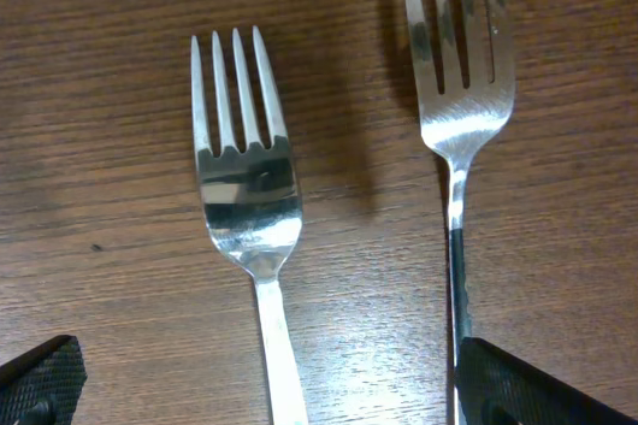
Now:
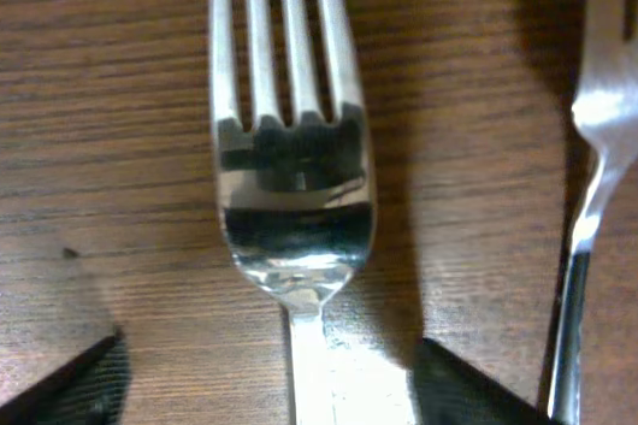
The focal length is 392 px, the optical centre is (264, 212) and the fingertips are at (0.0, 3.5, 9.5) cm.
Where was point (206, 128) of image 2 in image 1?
[191, 155]
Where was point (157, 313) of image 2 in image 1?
[160, 290]
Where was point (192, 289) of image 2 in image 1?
[185, 270]
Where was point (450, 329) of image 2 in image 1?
[375, 292]
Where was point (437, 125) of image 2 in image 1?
[346, 147]
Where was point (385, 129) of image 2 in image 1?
[312, 151]
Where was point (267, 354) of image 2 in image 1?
[243, 318]
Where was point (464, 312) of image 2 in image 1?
[383, 279]
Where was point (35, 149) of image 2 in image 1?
[74, 175]
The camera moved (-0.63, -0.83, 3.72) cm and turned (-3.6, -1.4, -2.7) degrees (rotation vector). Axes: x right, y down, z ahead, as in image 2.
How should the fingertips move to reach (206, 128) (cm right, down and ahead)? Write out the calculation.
In image 1: (191, 155)
Lens distortion: small
Without the rotation = (191, 155) rotated by (3.6, 1.4, 2.7) degrees = (203, 127)
Parallax in x = 203 − 206 = -3 px, too small to triangulate
Estimated depth ≈ 7.9 cm
Right of the camera = (x − centre x) × depth / focal length = (206 − 264) × 7.9 / 392 = -1.2 cm
Down from the camera = (y − centre y) × depth / focal length = (128 − 212) × 7.9 / 392 = -1.7 cm
Offset = (right, down, depth) − fingertips = (-1.2, -1.7, 7.9) − (0.0, 3.5, 9.5) = (-1.2, -5.2, -1.6) cm
Between the fingers? no
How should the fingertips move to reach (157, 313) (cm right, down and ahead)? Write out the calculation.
In image 1: (160, 290)
Lens distortion: small
Without the rotation = (160, 290) rotated by (3.6, 1.4, 2.7) degrees = (168, 260)
Parallax in y = 260 − 313 = -53 px
Pixels from centre = 260 − 212 = 48 px
Depth = (focal length × move down − pixels from centre × move ahead) / parallax = (392 × (-0.83) − 48 × 3.72) / (-53) = (-325.36 − 178.56) / (-53) = -503.92 / (-53) = 9.5 cm
Right of the camera = (x − centre x) × depth / focal length = (157 − 264) × 9.5 / 392 = -2.6 cm
Down from the camera = (y − centre y) × depth / focal length = (313 − 212) × 9.5 / 392 = 2.4 cm
Offset = (right, down, depth) − fingertips = (-2.6, 2.4, 9.5) − (0.0, 3.5, 9.5) = (-2.6, -1.1, 0.0) cm
Between the fingers? maybe
